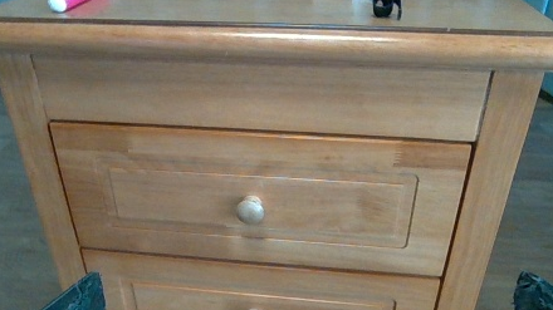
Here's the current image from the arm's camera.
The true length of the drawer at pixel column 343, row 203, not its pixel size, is 365 millimeters.
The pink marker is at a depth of 421 millimeters.
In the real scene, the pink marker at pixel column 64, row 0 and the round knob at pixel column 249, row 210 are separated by 239 millimeters, point to point.
